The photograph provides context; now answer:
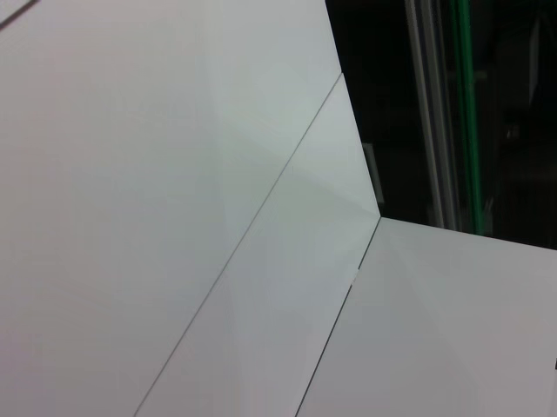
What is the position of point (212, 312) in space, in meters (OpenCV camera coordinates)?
(-0.076, 0.130, 0.677)

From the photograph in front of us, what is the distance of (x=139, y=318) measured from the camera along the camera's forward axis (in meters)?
0.56

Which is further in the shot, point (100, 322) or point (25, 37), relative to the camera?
point (100, 322)

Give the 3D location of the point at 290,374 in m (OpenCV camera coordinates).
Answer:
(0.029, 0.272, 0.880)

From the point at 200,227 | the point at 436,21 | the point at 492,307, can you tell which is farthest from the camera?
the point at 436,21

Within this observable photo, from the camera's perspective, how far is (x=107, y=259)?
20.34 inches

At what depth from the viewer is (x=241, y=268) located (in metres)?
0.72

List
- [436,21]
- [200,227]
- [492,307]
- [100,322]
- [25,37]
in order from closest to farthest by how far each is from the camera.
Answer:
[25,37]
[100,322]
[200,227]
[492,307]
[436,21]

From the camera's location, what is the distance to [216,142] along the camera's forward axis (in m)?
0.65

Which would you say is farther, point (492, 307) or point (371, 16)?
point (371, 16)

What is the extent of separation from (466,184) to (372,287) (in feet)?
6.59

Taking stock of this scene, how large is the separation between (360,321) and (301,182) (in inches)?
12.71

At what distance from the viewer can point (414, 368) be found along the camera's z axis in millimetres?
930

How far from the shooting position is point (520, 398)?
873 mm

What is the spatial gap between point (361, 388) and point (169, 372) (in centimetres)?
42.5

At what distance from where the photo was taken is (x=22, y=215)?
17.08 inches

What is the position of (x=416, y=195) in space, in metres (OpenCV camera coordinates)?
(0.840, -0.093, 3.111)

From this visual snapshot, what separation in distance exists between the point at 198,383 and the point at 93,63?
0.40 m

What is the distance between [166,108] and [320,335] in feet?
1.84

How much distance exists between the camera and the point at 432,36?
7.057 ft

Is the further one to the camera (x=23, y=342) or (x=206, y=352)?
(x=206, y=352)

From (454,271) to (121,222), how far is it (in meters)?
0.75

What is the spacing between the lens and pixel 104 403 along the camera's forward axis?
53.2 cm
